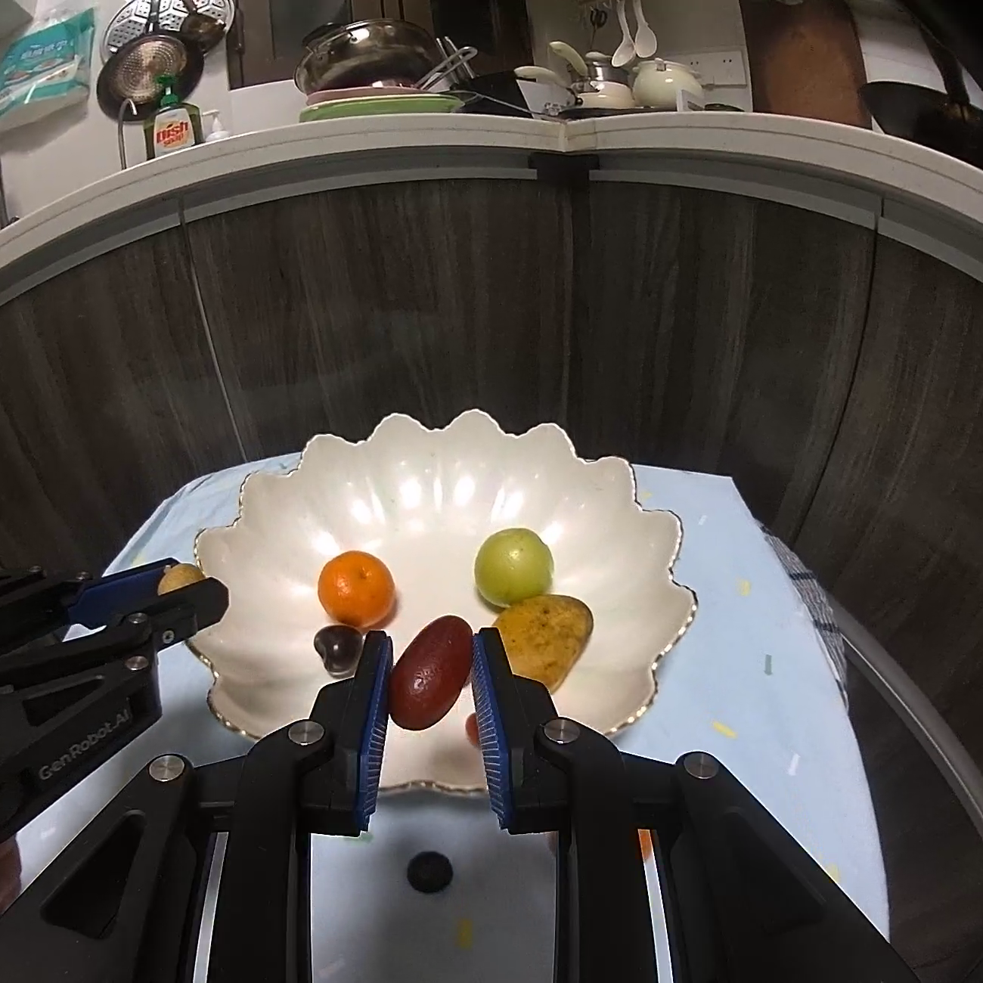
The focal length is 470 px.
What does the dark red oblong fruit @ (x=429, y=674) measure across? Reply in plain English.
1.7 cm wide.
If you measured straight from the dark cherry @ (x=337, y=643) to the green fruit @ (x=513, y=568) with a ruler, what would you get? Reply in plain English.
Just about 10.7 cm.
Compare the dark red oblong fruit @ (x=429, y=674) with the dark cherry @ (x=337, y=643): which one is closer to the camera? Reply in plain English.
The dark red oblong fruit, by the look of it.
What's the range from the camera to the green fruit @ (x=513, y=568)? Reply in plain English.
Close to 25.9 cm.
